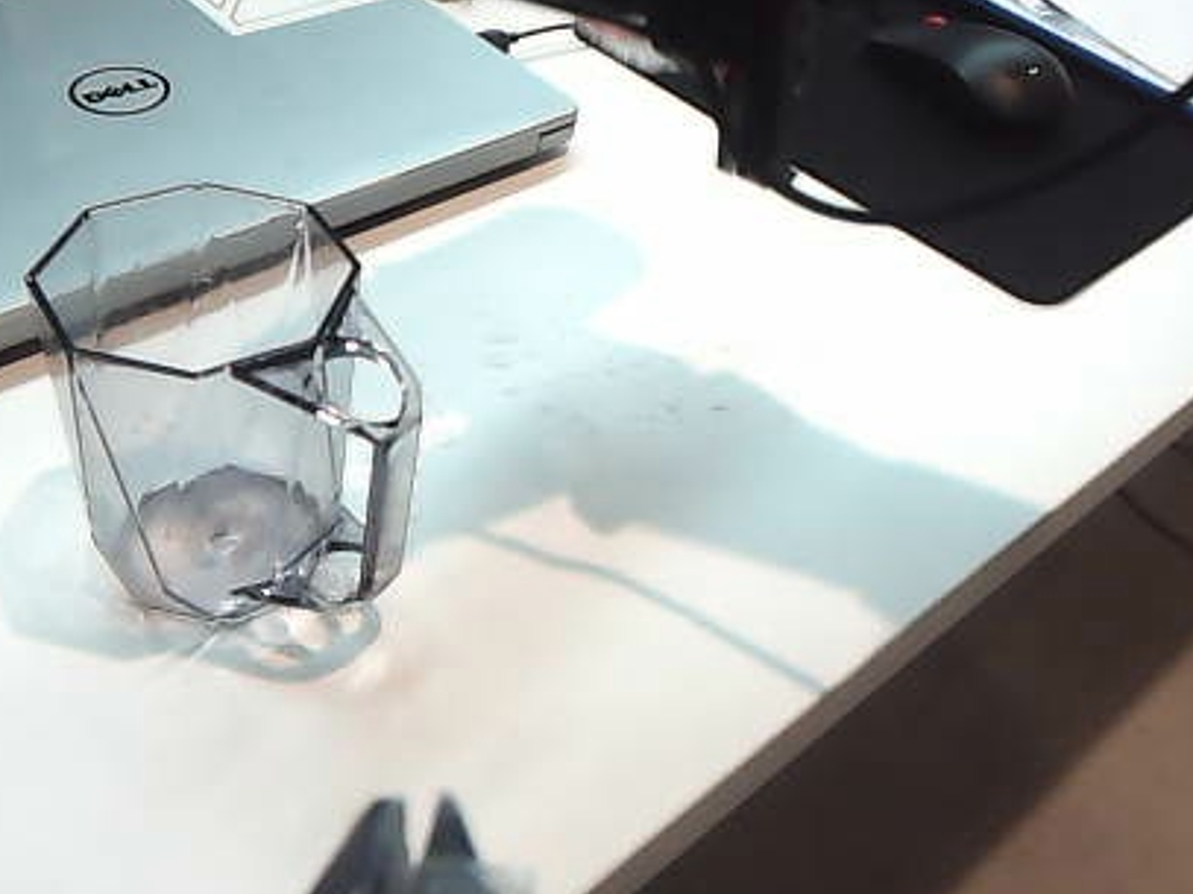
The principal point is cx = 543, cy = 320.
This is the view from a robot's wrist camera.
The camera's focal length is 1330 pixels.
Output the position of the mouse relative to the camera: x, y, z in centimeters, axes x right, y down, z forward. [20.9, -11.5, 62.3]
